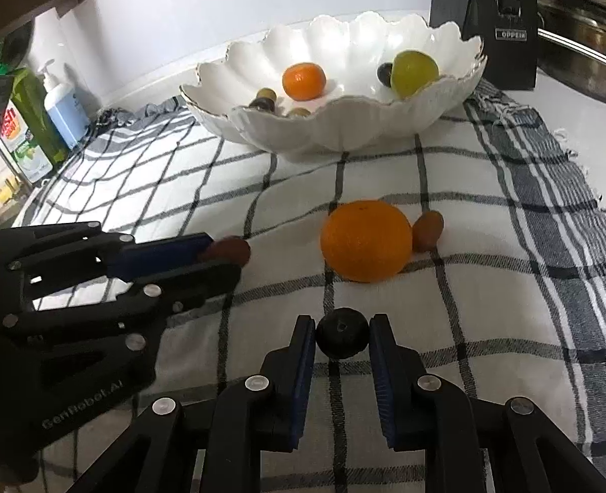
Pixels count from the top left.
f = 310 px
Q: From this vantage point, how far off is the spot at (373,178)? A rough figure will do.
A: 21cm
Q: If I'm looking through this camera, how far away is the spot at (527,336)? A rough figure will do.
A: 12cm
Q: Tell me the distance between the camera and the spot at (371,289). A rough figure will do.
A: 16cm
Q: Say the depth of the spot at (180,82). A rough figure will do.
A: 42cm
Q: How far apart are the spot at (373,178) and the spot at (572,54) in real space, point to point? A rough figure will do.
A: 33cm
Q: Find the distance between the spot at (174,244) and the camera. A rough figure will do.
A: 14cm
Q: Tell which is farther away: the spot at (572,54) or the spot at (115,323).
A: The spot at (572,54)
